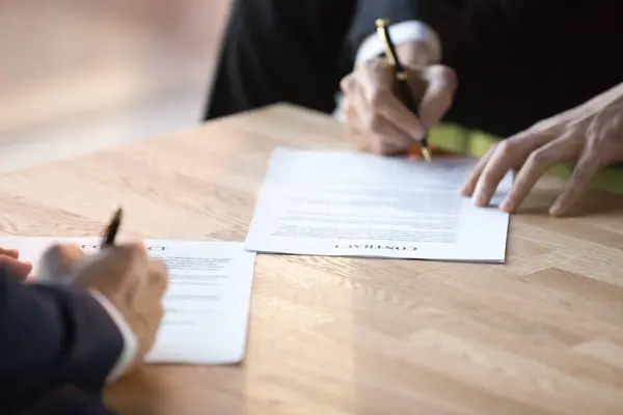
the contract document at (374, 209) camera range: 1.15 m
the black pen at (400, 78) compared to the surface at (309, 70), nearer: the black pen at (400, 78)
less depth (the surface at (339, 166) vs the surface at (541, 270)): the surface at (541, 270)
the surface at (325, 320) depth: 0.97 m
